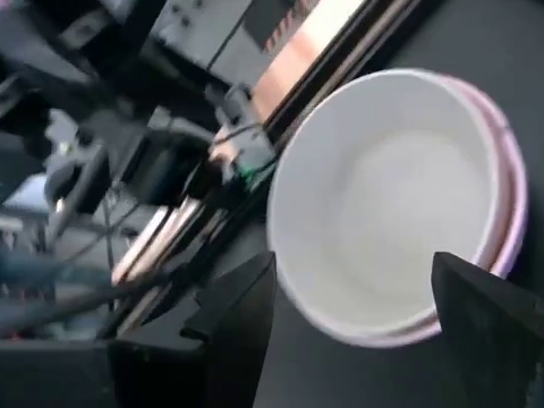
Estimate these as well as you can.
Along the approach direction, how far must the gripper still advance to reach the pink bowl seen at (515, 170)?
Approx. 91 millimetres.
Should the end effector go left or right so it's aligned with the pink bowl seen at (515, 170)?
Pretty sure it's right.
